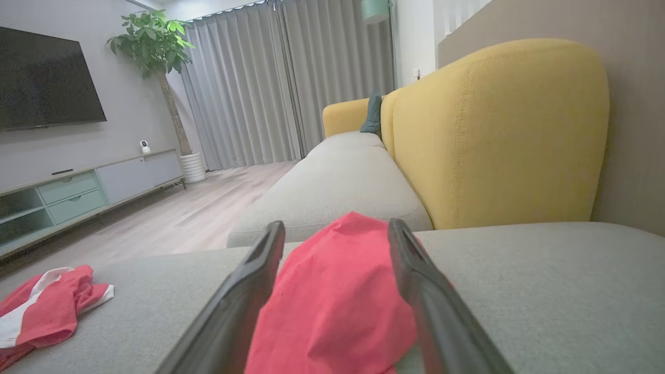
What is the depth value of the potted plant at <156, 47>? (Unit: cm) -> Looks like 279.6 centimeters.
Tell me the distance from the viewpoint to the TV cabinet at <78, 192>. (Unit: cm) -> 191.6 centimeters.
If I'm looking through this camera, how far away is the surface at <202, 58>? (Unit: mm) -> Somewhere near 3604 millimeters.
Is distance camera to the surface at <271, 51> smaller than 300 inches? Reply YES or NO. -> YES
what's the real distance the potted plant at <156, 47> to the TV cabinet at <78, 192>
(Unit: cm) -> About 190.8 centimeters.
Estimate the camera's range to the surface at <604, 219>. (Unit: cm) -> I'd estimate 50.2 centimeters.
